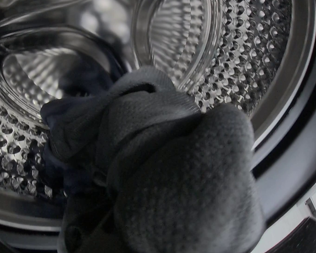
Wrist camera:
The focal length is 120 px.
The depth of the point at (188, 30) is 0.24 metres.
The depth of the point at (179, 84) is 0.32 metres.
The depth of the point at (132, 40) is 0.17 metres.
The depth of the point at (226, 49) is 0.23 metres.
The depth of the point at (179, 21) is 0.21 metres.
